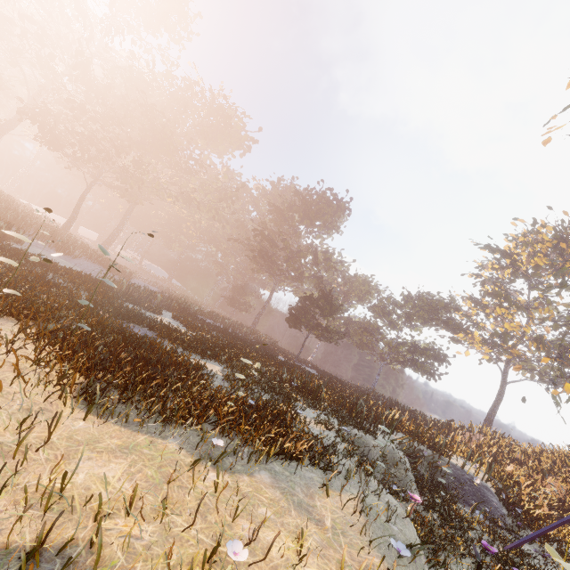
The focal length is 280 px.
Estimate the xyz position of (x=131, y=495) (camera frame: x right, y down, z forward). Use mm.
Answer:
(-1578, 2164, 2928)

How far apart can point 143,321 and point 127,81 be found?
40267mm

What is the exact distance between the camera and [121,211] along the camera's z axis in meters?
64.9

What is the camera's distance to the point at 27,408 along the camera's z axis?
12.0ft

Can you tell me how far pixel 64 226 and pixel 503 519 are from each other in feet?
157

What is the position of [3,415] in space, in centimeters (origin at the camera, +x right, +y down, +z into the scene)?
(-334, 155, 338)

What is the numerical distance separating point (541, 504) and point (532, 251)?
34.6m

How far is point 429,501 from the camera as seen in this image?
32.3 feet

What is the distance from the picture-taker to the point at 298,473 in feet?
16.8

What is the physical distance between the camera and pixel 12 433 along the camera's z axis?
126 inches

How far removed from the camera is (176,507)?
3178 mm

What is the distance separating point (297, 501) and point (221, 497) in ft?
4.15

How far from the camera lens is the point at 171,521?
2979 millimetres

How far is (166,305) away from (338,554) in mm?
23017

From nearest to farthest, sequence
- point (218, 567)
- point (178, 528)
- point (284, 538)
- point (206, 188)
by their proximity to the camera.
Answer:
point (218, 567), point (178, 528), point (284, 538), point (206, 188)

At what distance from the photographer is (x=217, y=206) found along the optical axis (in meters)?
53.3

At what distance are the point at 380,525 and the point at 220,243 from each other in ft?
229

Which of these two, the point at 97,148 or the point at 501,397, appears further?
the point at 501,397

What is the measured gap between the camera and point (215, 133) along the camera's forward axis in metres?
50.1

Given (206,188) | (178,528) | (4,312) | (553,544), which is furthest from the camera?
(206,188)

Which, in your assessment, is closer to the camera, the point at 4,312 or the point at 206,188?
the point at 4,312

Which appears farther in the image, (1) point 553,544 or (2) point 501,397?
(2) point 501,397

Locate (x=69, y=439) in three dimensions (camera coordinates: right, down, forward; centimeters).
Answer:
(-263, 188, 347)
